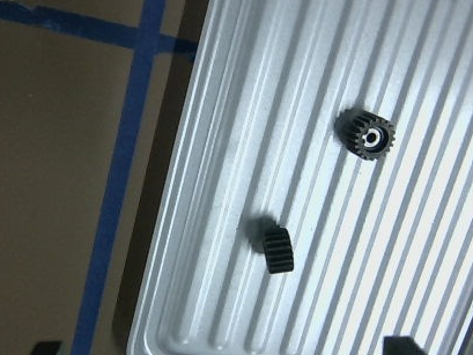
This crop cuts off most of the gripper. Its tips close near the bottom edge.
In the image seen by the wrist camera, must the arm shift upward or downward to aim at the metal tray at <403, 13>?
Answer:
Up
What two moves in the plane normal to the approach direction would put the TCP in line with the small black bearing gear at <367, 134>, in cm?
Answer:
7.7 centimetres right, 5.8 centimetres up
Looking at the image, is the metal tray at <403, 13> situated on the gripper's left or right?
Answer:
Right
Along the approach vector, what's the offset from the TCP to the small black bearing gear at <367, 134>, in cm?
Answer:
Approximately 10.3 centimetres
